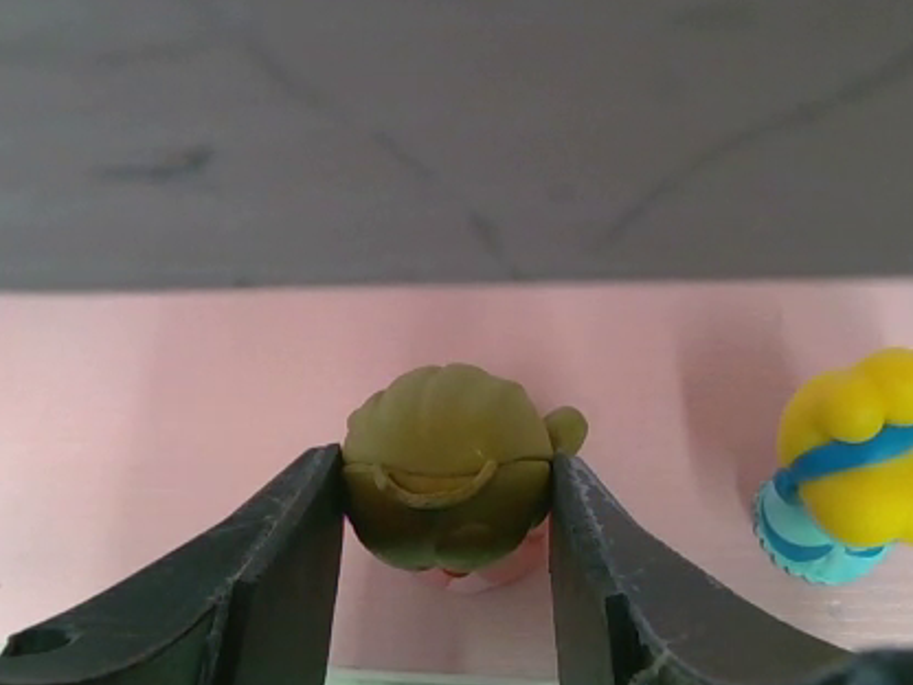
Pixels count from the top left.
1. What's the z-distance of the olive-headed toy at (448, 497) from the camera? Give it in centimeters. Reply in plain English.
Its depth is about 12.6 centimetres.
